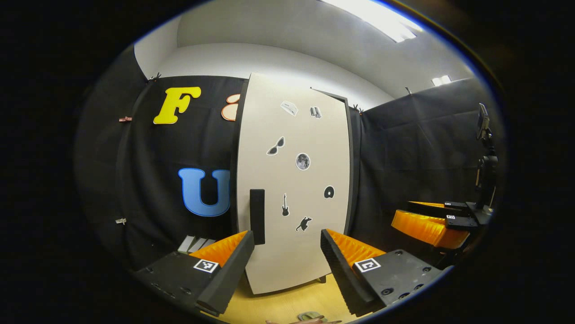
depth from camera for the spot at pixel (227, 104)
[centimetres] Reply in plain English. Relative to the camera, the spot at pixel (227, 104) sits at a depth of 82 centimetres.
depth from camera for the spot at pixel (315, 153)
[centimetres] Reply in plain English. Relative to the camera, the spot at pixel (315, 153) sits at a depth of 41 centimetres.
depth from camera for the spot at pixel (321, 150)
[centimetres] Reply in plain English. Relative to the camera, the spot at pixel (321, 150) sits at a depth of 41 centimetres.
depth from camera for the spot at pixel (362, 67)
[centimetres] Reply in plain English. Relative to the camera, the spot at pixel (362, 67) sits at a depth of 131 centimetres.
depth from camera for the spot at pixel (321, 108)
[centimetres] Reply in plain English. Relative to the camera, the spot at pixel (321, 108) sits at a depth of 43 centimetres.
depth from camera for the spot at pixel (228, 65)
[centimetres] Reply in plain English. Relative to the camera, the spot at pixel (228, 65) sits at a depth of 86 centimetres.
